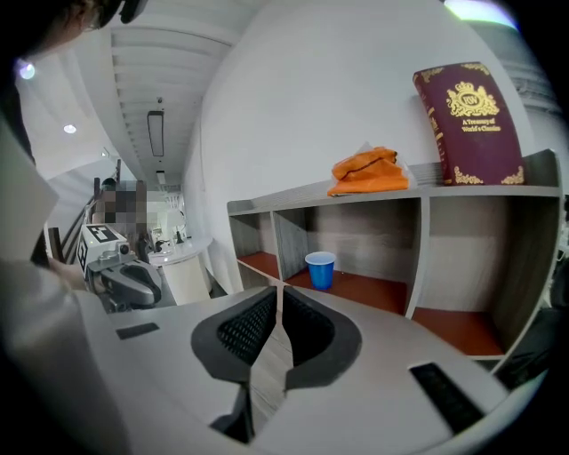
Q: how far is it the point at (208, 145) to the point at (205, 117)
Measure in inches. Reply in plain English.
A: The distance is about 18.0 in.
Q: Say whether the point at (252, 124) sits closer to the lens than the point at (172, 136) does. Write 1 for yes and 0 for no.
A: 1
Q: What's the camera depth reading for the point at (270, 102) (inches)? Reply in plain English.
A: I'd say 17.6 in.
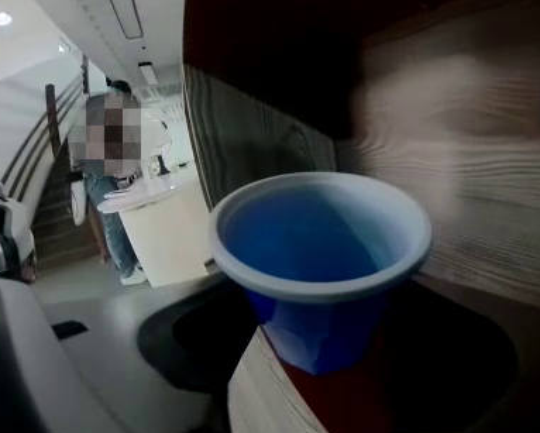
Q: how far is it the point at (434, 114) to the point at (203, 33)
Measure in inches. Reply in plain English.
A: The distance is about 6.0 in.
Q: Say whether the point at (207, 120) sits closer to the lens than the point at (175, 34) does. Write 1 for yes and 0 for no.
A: 1
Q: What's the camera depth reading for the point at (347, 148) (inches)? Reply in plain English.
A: I'd say 7.4 in.
